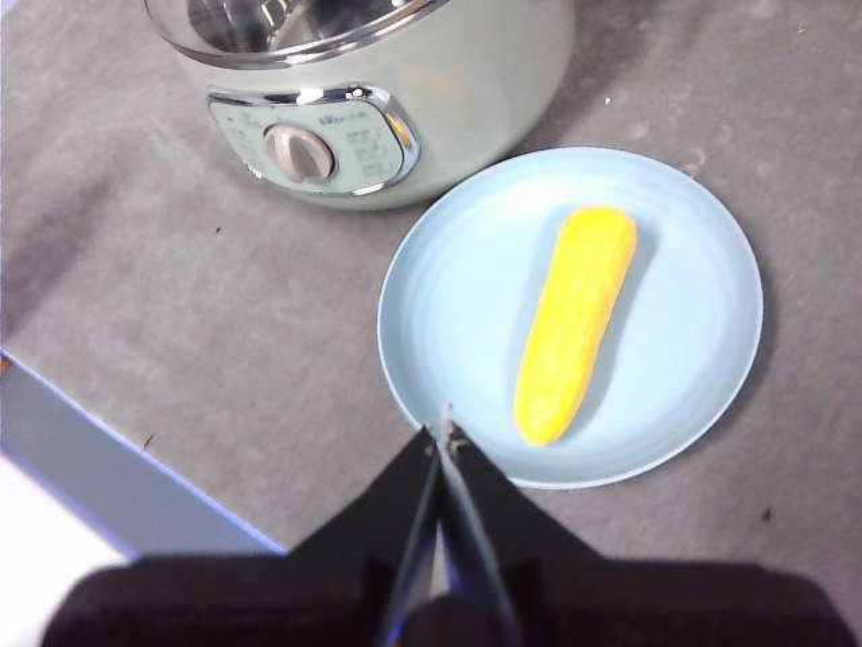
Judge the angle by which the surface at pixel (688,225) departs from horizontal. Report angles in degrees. 33
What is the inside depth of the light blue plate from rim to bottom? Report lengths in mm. 19
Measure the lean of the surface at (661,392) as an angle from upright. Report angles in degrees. 87
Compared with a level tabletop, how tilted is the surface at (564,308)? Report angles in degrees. 4
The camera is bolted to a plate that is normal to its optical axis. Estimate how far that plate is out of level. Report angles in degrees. 31
